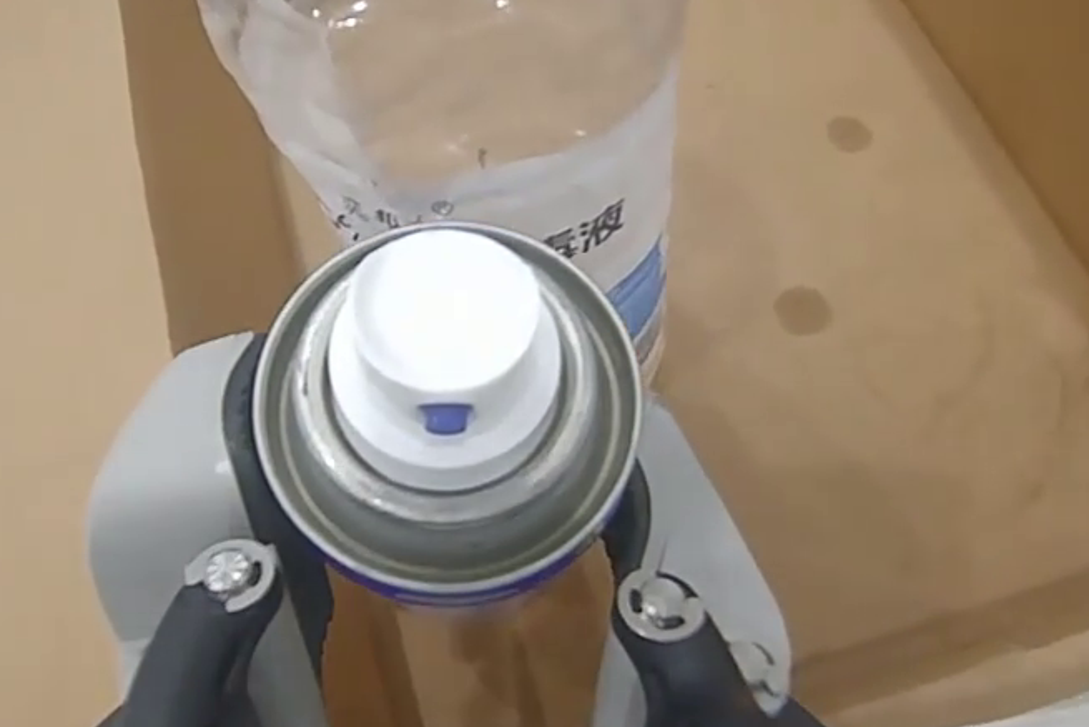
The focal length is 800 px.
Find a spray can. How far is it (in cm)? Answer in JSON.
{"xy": [448, 393], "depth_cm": 8.7}
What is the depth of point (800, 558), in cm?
18.3
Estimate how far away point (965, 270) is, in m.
0.198
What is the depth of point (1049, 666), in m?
0.109
